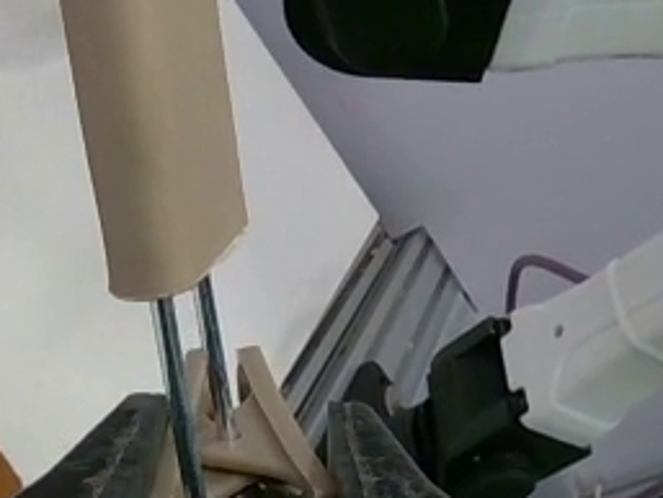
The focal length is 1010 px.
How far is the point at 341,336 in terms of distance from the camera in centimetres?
67.6

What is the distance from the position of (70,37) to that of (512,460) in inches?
17.65

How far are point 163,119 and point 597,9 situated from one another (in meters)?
0.23

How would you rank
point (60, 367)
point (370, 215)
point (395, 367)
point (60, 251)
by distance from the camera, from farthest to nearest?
1. point (370, 215)
2. point (395, 367)
3. point (60, 251)
4. point (60, 367)

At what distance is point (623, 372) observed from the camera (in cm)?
47.8

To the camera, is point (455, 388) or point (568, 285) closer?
point (455, 388)

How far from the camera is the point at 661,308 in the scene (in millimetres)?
459

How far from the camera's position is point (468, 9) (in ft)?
0.95

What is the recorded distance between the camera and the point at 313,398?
0.62m

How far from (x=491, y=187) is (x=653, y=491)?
0.30m

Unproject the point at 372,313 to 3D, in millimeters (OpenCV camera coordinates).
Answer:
(29, 47, 723)

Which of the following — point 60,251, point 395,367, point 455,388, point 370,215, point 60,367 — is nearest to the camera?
point 60,367

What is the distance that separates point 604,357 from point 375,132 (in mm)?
391

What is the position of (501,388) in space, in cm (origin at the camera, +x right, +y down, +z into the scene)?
(8.6, 7.1, 51.4)

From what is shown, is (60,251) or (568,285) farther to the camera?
(568,285)

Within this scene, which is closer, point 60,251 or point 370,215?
point 60,251

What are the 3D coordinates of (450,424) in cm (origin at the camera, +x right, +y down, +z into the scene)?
(6.2, 9.3, 53.2)

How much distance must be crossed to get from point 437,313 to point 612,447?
213mm

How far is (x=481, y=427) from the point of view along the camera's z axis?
512 mm

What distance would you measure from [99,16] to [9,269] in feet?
1.24

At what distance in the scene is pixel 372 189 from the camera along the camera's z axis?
2.790 feet

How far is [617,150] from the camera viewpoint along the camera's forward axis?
786 millimetres

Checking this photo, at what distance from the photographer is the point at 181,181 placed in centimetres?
10.7
